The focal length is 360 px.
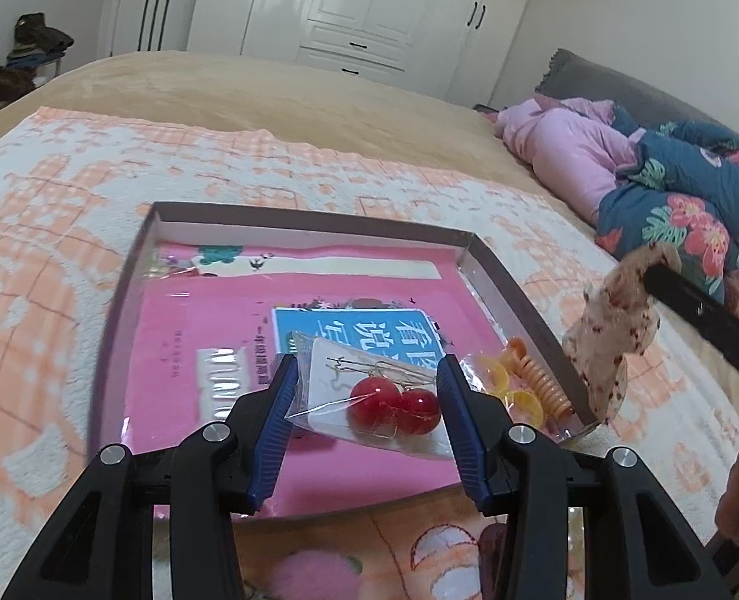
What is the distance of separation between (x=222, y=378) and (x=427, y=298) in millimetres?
198

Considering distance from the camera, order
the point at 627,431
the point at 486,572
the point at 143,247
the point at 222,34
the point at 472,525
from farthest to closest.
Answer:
the point at 222,34, the point at 627,431, the point at 143,247, the point at 472,525, the point at 486,572

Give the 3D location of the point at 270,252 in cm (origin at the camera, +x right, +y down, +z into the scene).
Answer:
(-8.2, -3.9, 29.0)

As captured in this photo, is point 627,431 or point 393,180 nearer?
point 627,431

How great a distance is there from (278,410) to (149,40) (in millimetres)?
3309

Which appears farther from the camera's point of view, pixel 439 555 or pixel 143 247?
pixel 143 247

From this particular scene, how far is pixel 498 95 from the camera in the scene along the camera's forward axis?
7.969 feet

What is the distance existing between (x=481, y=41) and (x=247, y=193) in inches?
109.15

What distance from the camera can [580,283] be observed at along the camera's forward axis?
435mm

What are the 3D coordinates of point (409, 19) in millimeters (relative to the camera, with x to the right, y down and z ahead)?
(287, -1972, 1976)

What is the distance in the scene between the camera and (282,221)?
0.29 metres

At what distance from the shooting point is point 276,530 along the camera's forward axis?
0.14 metres

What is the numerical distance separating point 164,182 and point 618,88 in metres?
1.99

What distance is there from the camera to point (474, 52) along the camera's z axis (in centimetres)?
221.6

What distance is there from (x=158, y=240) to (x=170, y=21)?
3.02 meters

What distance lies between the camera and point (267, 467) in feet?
0.25

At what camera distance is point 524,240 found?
18.43 inches

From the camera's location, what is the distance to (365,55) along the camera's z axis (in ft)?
6.96

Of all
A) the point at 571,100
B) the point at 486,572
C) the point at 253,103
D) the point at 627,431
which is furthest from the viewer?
the point at 571,100

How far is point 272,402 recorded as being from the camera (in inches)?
3.55

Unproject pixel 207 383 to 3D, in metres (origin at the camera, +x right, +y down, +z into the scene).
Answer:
(-0.074, 0.039, 0.151)

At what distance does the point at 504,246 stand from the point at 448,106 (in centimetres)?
134.4

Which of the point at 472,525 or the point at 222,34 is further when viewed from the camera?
the point at 222,34
